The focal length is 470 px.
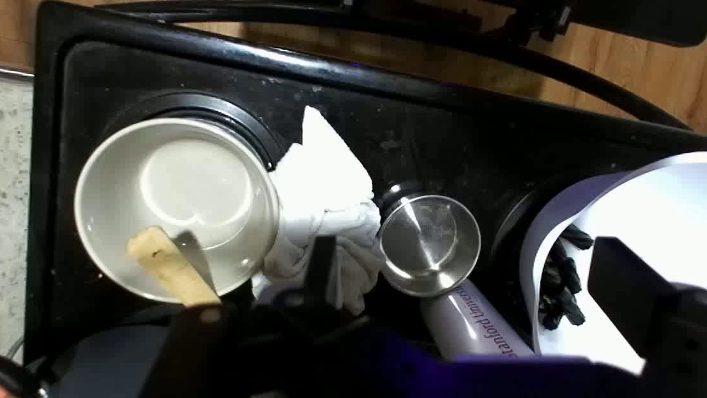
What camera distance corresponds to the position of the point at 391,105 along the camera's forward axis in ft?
1.593

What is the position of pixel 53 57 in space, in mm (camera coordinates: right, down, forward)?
(-266, -126, 430)

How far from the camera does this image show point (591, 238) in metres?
0.522

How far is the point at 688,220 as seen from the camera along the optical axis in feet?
1.561

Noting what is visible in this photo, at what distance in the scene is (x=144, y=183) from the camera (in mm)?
451

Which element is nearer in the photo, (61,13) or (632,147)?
(61,13)

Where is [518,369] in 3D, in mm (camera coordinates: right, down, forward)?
(33, 34, 92)

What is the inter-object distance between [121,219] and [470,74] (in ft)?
3.662

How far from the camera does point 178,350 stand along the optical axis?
9.8cm

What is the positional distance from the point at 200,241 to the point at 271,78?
0.576 ft

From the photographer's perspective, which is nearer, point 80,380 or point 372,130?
point 80,380

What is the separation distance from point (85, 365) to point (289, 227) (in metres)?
0.206

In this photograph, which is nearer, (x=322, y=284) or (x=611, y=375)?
(x=611, y=375)

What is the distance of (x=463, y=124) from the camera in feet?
1.642

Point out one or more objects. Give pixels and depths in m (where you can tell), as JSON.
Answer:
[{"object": "stove", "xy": [472, 136], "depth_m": 0.505}, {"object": "pale cloth", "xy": [325, 192], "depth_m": 0.422}, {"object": "small steel cup", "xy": [421, 237], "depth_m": 0.521}, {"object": "cream vessel", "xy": [172, 174], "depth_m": 0.453}, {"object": "wooden spatula", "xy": [172, 270]}]

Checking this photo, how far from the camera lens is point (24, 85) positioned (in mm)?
484

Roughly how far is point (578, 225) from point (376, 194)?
23.7 cm

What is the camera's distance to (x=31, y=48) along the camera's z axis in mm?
1271
